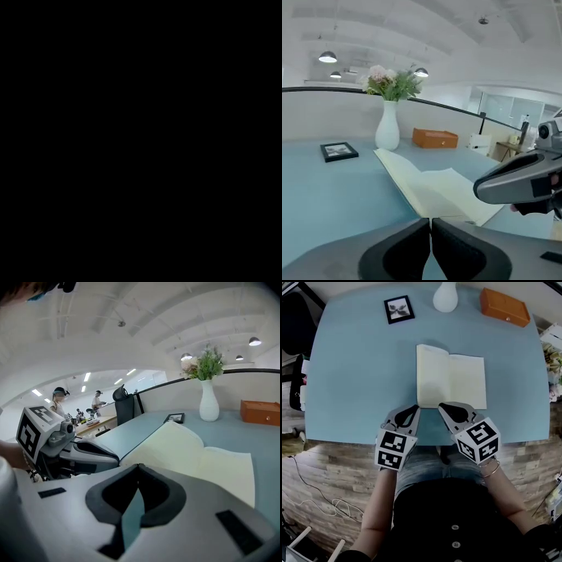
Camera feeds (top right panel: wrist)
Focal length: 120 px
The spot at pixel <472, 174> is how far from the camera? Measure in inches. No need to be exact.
16 inches
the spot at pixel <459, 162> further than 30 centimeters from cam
Yep
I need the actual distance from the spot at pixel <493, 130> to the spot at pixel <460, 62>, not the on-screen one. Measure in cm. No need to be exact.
390 centimeters
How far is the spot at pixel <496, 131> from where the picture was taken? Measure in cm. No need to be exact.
150 centimeters
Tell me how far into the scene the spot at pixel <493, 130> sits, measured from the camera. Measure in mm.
1452 millimeters
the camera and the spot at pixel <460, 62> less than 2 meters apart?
Nope
